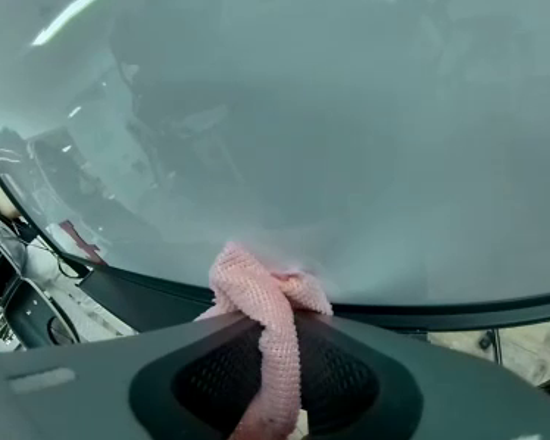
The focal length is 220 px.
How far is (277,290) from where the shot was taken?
4.09 inches

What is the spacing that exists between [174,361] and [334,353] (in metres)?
0.057

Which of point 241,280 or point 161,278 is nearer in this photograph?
point 241,280

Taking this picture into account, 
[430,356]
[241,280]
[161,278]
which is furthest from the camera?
[161,278]

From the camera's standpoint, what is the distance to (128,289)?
22.8cm

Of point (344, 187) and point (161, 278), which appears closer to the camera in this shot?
point (344, 187)

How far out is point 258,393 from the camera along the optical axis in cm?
10.0

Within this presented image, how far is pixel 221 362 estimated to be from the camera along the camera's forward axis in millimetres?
74

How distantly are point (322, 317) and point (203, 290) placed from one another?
10.7 centimetres

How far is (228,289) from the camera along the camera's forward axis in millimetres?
103

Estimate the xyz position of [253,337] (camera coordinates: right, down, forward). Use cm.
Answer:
(-1.0, 5.4, 9.5)

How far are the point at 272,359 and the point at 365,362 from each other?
49mm

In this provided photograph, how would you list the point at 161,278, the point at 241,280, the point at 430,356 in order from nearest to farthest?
the point at 430,356
the point at 241,280
the point at 161,278

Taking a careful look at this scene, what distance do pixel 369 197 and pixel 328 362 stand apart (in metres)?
0.067

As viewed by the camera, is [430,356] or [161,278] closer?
[430,356]

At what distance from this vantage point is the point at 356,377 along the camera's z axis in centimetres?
6.6

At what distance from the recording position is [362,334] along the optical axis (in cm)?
7.7

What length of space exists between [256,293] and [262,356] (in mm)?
32

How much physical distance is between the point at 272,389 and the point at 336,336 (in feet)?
0.162

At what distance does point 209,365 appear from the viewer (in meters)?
0.069

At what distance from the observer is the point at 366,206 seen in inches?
2.81

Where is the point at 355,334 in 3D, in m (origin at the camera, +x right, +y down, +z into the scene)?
(0.030, 0.044, 0.077)

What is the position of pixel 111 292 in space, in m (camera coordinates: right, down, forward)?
(-0.210, 0.095, 0.244)
